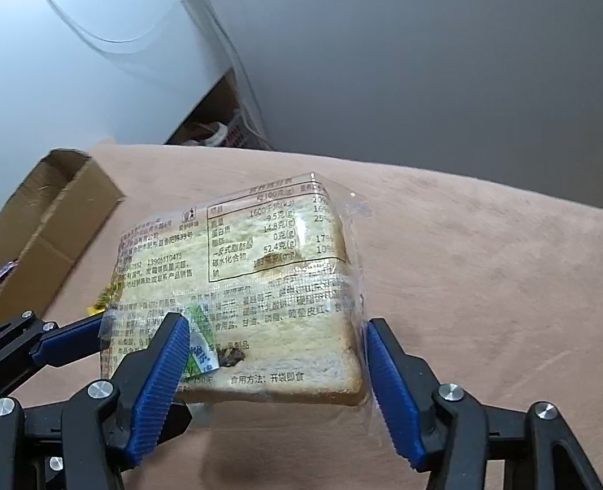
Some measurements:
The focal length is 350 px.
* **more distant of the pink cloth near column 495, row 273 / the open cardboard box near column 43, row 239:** open cardboard box
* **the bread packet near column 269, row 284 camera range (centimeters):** 11.7
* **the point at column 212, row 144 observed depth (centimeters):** 79.5
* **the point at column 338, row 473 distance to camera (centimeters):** 16.1
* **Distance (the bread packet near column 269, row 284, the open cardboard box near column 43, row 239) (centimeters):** 29.1
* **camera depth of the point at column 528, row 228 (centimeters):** 20.2
